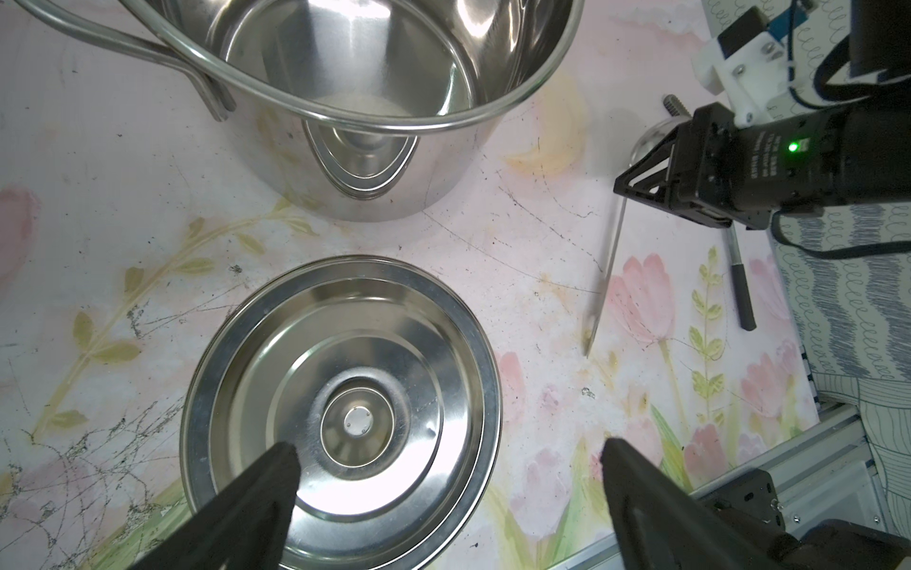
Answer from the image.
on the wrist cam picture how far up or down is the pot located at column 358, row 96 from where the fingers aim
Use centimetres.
On the wrist cam picture, the pot located at column 358, row 96 is away from where the fingers aim, vertically, by 9.5 centimeters up.
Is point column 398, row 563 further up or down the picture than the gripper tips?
Point column 398, row 563 is further down in the picture.
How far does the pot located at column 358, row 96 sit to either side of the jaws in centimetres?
Lining my fingers up with the pot located at column 358, row 96 takes a sideways move of 9.1 centimeters to the left.
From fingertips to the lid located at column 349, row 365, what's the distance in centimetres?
Distance from the claw tips to the lid located at column 349, row 365 is estimated at 19.6 centimeters.
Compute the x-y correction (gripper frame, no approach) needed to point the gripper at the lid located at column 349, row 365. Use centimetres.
The alignment correction needed for the lid located at column 349, row 365 in the tool frame is 8.5 centimeters to the left and 9.6 centimeters down.
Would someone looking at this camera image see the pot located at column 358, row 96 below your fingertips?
No.
